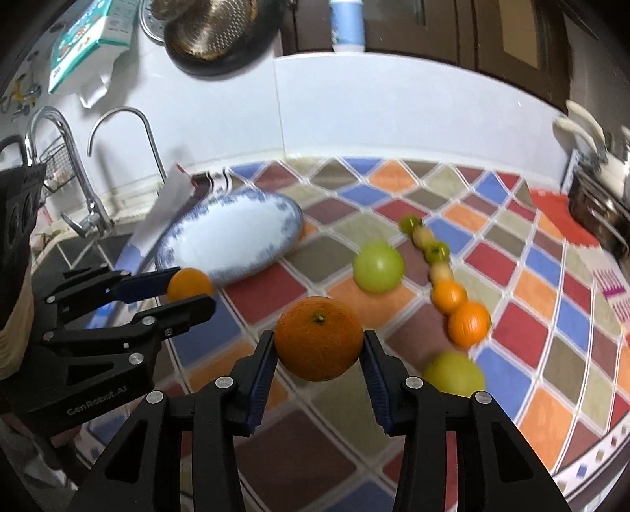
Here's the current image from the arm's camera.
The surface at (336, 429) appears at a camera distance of 5.7 in.
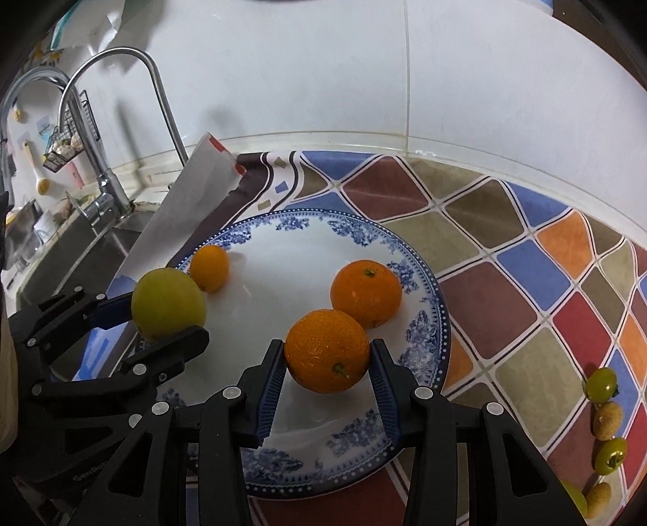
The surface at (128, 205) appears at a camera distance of 13.9 in.
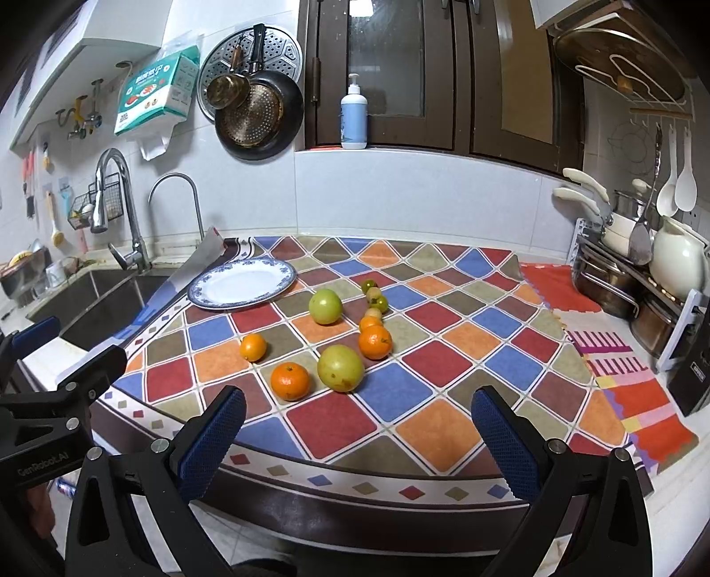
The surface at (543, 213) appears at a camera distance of 21.1 in.
